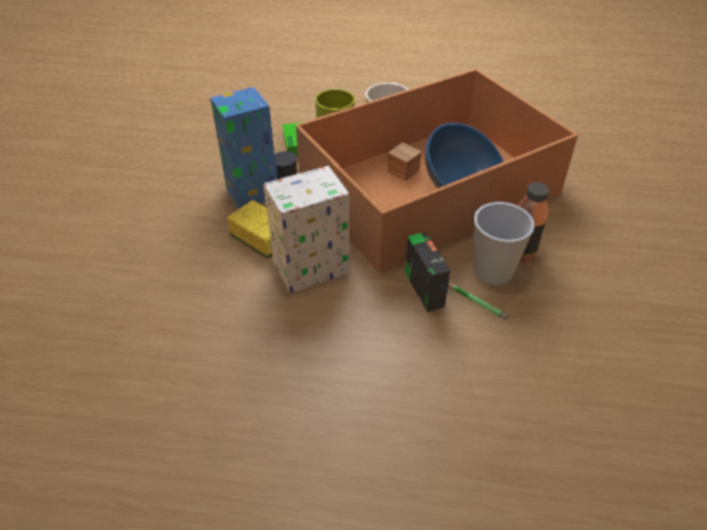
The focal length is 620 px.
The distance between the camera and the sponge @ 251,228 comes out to 0.954 m.
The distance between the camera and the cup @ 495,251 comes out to 0.865 m.
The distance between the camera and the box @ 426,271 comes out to 0.845 m.
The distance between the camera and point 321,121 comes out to 1.029 m.
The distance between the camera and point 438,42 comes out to 1.488 m.
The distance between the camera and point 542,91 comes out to 1.322 m.
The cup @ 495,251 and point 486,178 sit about 0.131 m from each other.
